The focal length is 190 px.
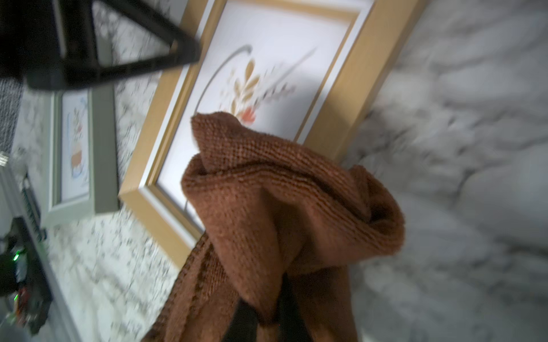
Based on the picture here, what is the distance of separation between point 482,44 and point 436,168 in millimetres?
51

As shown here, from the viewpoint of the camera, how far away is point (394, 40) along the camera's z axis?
8.8cm

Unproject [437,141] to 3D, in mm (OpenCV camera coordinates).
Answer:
(76, -10, 85)

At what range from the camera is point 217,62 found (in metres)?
0.145

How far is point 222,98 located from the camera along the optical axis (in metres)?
0.141

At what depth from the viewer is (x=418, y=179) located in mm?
88

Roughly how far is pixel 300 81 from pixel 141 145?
14.2cm

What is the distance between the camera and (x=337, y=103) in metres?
0.100

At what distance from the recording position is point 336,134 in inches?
3.91

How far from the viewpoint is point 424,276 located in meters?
0.085

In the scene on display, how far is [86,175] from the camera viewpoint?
22.5cm

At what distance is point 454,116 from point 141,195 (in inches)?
8.21

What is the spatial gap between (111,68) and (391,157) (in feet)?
0.513

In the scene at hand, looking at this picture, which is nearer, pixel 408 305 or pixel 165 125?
pixel 408 305

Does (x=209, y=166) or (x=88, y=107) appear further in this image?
(x=88, y=107)

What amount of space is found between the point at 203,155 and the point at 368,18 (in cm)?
9.9

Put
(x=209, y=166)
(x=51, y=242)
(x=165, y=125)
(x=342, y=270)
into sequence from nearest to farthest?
(x=209, y=166), (x=342, y=270), (x=165, y=125), (x=51, y=242)

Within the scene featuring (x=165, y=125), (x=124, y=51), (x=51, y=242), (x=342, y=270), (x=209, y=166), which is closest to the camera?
(x=209, y=166)

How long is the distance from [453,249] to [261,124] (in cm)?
11.1

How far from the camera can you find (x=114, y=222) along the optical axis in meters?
0.208

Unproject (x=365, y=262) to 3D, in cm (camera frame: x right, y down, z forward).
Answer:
(4.9, 4.5, 9.6)

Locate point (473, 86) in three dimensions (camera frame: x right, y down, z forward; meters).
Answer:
(0.087, -0.031, 0.080)

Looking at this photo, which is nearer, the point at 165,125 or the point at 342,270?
the point at 342,270
